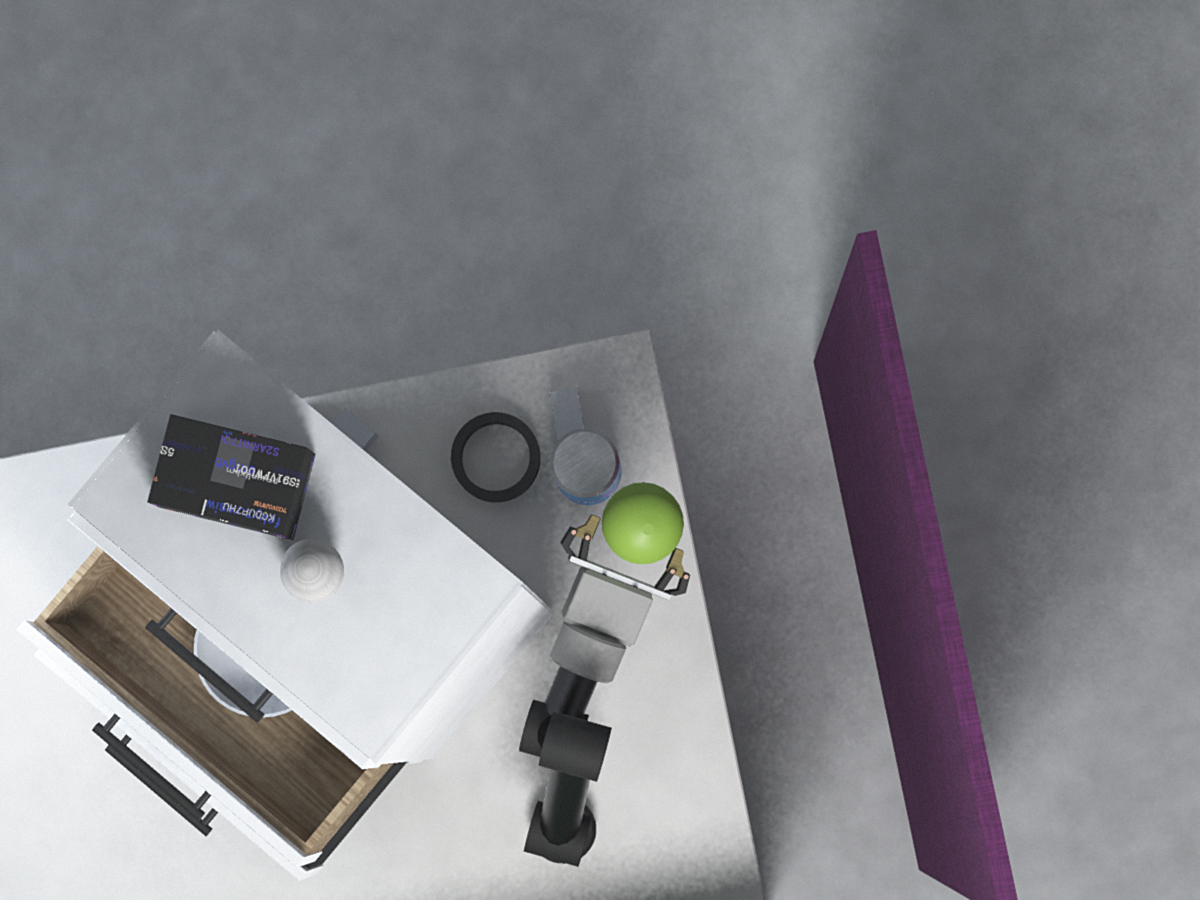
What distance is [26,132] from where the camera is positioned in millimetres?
3763

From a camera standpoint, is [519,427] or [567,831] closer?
[567,831]

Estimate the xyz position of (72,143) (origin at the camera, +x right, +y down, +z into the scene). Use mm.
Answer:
(-724, -420, 3760)

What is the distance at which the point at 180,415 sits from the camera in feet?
8.137

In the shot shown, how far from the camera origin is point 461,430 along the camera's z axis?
118.66 inches

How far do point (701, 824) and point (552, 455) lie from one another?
0.437m

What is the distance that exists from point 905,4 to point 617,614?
1.302m

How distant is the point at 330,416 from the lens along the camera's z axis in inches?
119.85

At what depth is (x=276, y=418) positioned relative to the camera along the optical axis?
2.477 meters

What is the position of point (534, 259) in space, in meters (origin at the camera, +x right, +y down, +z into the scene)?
(-0.089, -0.259, 3.723)

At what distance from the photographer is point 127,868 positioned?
3000 mm

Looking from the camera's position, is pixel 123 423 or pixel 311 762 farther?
pixel 123 423

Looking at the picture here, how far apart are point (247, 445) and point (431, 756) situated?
643 mm

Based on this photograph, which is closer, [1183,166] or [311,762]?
[311,762]

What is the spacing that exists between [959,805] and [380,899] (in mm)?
637

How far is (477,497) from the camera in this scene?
301.0cm

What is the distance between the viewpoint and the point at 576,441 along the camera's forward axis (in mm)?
2922

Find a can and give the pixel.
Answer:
[586, 466]
